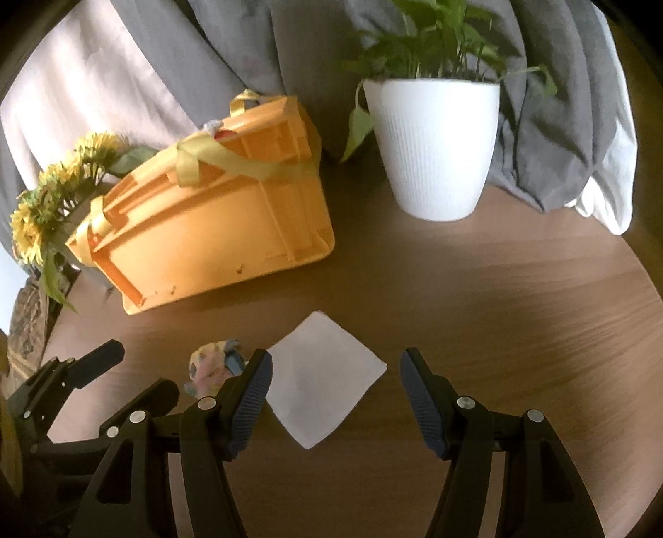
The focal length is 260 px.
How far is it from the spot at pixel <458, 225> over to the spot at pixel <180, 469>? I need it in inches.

That's roughly 13.9 inches.

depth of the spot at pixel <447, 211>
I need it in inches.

Looks like 9.7 inches.

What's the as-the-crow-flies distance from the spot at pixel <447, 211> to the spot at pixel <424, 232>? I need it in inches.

About 1.4 inches apart.

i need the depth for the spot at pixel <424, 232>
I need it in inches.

It's 9.9 inches away.

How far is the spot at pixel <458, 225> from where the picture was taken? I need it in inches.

Somewhere near 9.8 inches.

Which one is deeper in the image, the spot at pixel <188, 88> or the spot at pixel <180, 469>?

My answer is the spot at pixel <188, 88>.

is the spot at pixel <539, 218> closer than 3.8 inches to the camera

nope

